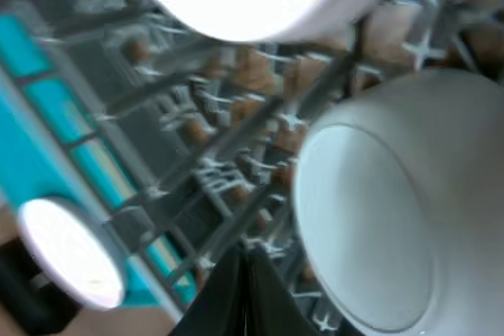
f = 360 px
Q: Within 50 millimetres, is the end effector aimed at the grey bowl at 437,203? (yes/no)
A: No.
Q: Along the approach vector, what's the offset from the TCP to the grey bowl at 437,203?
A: 2.6 centimetres.
